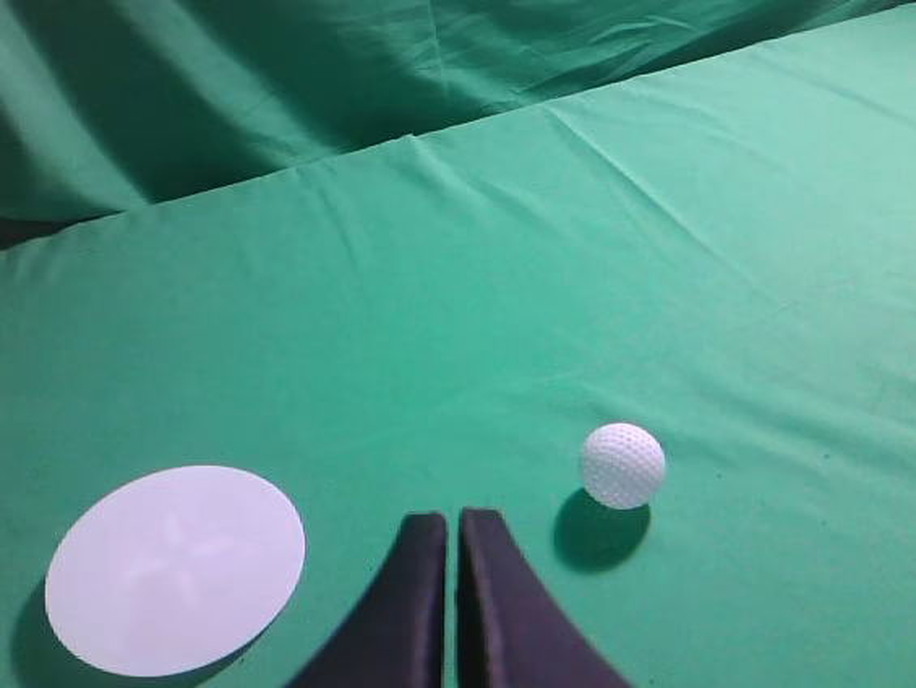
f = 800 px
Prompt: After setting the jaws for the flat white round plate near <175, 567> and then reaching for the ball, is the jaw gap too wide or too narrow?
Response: too wide

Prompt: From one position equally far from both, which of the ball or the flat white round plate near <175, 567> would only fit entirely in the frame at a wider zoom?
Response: the flat white round plate

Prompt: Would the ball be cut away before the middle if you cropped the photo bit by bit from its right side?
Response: yes

